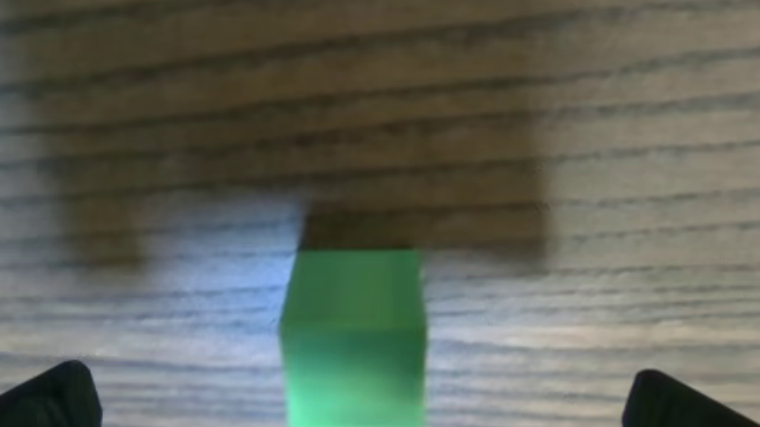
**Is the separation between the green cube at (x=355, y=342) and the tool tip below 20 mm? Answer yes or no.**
Yes

